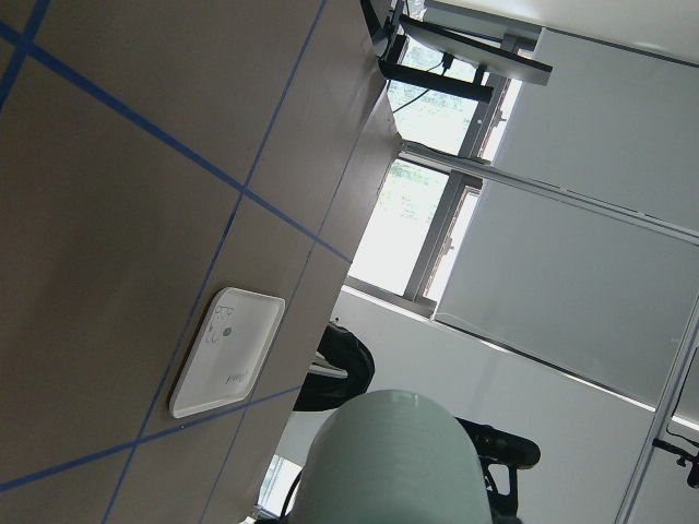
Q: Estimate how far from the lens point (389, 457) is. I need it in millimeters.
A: 136 mm.
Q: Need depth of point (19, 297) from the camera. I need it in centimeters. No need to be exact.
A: 45 cm.
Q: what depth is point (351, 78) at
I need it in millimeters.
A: 976 mm.
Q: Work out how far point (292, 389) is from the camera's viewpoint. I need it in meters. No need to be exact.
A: 1.42 m.
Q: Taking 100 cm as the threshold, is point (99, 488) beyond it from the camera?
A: No.
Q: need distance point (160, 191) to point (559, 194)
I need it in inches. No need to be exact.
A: 47 in.
